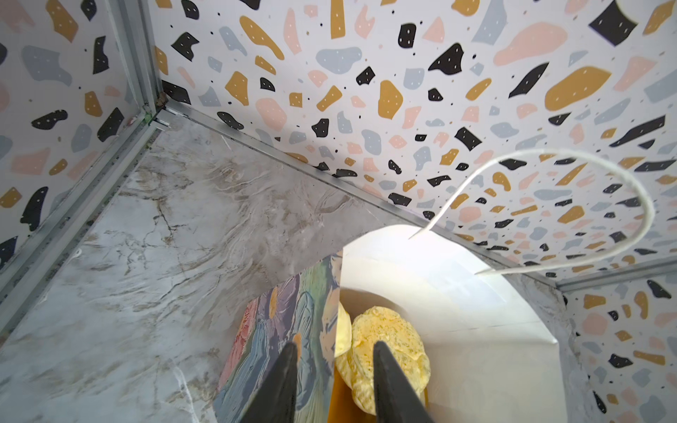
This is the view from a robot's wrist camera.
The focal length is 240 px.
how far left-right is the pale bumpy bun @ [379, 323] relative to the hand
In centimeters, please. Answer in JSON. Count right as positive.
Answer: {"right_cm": 4}
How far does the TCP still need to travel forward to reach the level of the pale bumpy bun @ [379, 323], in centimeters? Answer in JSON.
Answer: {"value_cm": 9}
